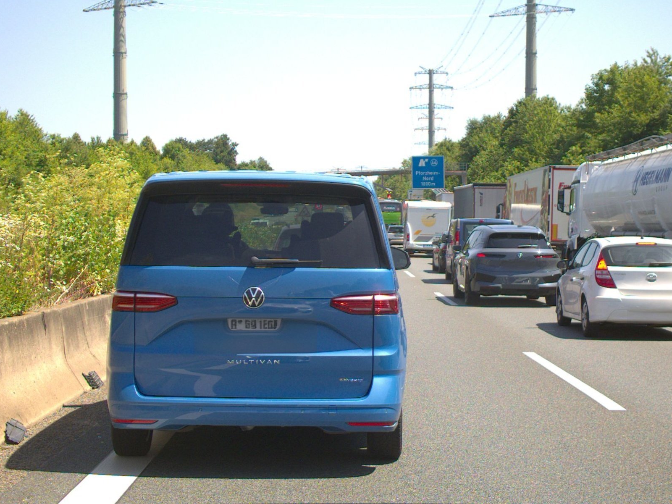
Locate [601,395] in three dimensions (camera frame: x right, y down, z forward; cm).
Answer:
(250, 134, 1355)

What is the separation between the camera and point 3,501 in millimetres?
7961

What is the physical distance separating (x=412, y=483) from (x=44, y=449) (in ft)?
8.72

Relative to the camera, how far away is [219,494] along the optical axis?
8.17 meters

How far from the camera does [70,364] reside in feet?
41.2

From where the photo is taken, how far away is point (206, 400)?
855 centimetres

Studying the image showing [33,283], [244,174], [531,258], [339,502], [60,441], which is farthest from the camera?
[531,258]

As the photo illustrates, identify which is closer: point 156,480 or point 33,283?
point 156,480

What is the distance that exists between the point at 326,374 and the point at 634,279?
12562 millimetres

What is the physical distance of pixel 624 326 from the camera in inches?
818

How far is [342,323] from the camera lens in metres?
8.56

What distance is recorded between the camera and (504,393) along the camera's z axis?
13.6 meters

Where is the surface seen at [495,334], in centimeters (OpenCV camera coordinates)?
(237, 122, 2137)

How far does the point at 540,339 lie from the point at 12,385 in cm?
1130

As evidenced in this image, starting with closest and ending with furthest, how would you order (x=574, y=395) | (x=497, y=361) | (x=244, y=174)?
(x=244, y=174), (x=574, y=395), (x=497, y=361)

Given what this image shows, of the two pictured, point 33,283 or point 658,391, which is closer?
point 33,283

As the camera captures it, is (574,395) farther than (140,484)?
Yes

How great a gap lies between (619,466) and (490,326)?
45.3 ft

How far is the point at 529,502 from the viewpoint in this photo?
8203 mm

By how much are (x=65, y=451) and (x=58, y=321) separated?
2.68 meters

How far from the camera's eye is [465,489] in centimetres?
850

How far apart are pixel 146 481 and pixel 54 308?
4692 mm

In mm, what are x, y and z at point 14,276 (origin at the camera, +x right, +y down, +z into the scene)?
(-2594, 197, 11620)
